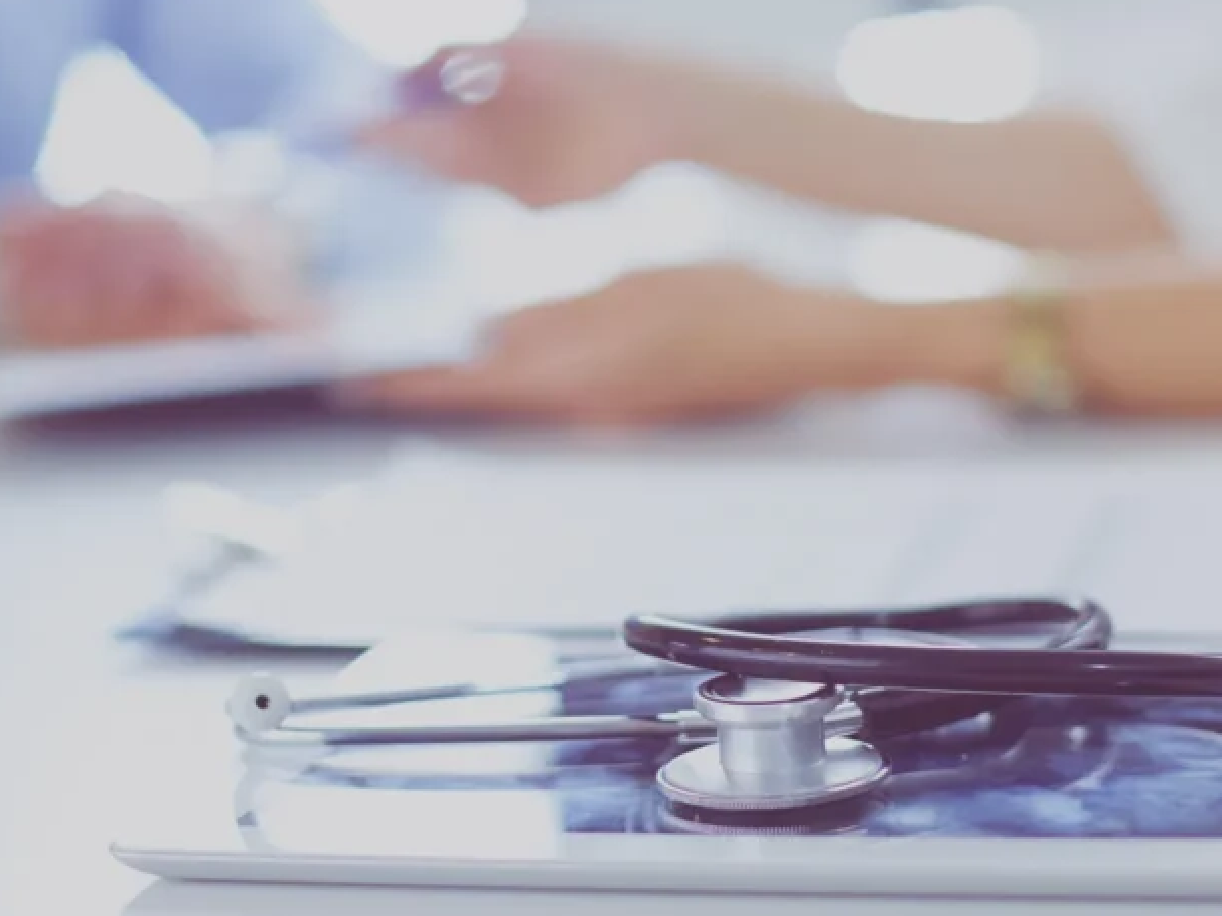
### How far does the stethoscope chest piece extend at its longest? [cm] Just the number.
4.0

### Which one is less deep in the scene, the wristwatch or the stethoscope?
stethoscope

